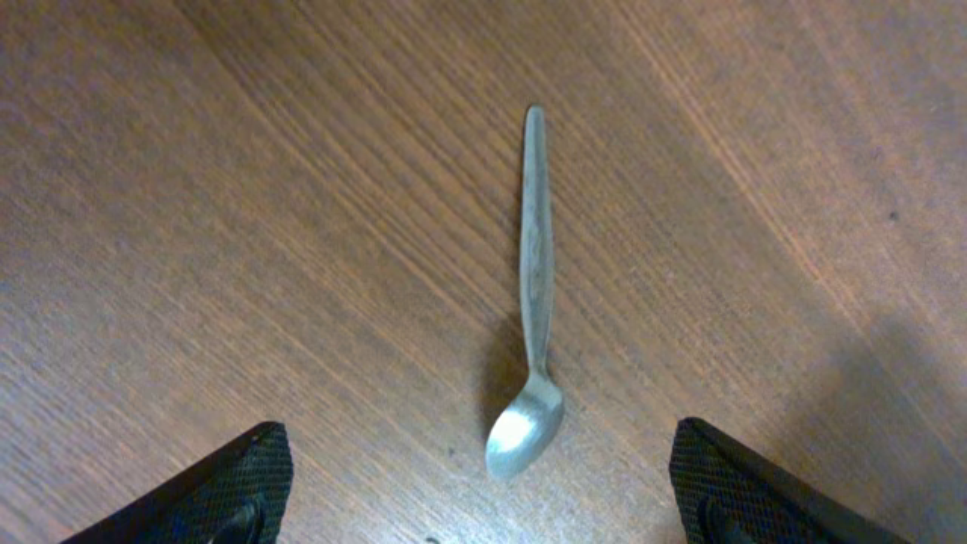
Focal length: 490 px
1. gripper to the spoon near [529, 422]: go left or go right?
That's right.
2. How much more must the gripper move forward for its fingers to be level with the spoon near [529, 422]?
Estimated 6.1 cm.
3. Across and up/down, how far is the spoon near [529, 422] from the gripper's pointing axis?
Shift 1.6 cm to the right and 5.1 cm down.
